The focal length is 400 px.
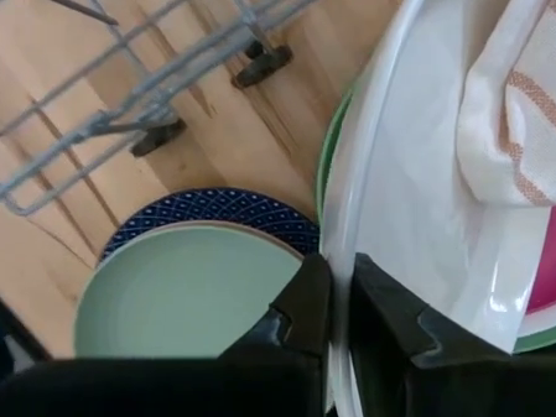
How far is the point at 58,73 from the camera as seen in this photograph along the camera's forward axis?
31.9 cm

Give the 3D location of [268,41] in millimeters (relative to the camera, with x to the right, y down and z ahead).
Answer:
(-7, -126, 301)

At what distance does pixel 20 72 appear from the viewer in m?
0.321

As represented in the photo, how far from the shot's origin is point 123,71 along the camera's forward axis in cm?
31.5

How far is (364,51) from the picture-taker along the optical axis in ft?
0.969

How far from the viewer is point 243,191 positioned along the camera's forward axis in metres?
0.309

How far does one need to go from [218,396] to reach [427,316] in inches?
1.81

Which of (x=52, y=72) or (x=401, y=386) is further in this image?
(x=52, y=72)

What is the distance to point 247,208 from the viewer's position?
0.316 meters

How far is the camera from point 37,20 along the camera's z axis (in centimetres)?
31.1

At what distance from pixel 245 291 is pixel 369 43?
0.210m

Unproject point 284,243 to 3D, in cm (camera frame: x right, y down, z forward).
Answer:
(0.5, 2.6, 30.3)

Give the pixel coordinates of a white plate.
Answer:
[426, 197]

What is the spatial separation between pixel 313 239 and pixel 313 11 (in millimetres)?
171

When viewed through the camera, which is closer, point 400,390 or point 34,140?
point 400,390

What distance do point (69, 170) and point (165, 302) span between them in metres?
0.135

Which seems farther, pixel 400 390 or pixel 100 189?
pixel 100 189

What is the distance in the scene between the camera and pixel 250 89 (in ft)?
1.017

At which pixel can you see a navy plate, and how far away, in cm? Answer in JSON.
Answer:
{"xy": [216, 208], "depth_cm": 32.0}
